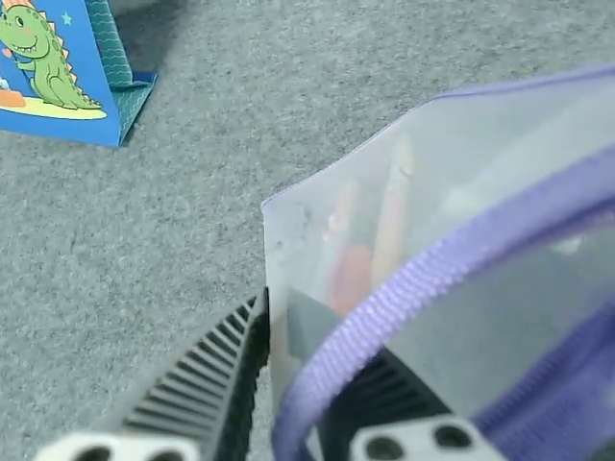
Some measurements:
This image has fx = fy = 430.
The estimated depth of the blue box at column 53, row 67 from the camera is 39.2 centimetres.
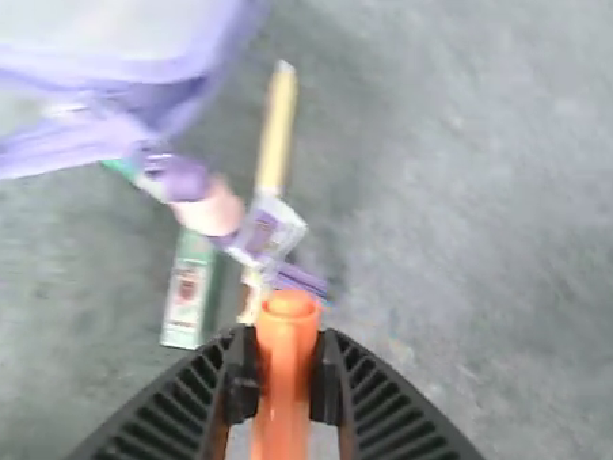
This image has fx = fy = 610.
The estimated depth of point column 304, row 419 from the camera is 12.7 centimetres.
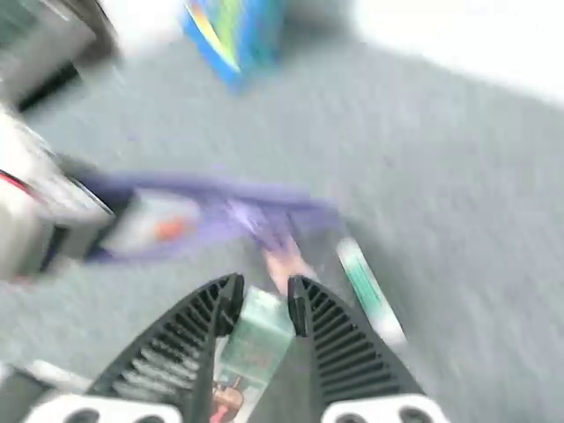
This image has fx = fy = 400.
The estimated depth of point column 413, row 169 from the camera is 40.7 centimetres.
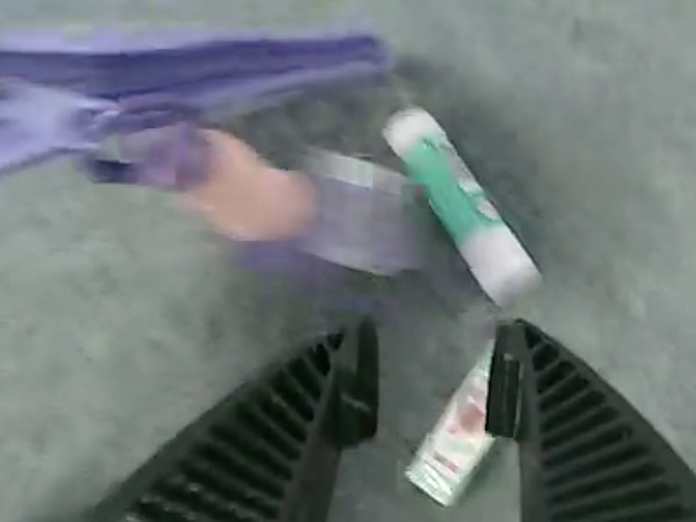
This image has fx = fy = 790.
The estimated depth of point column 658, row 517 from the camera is 8.6 centimetres.
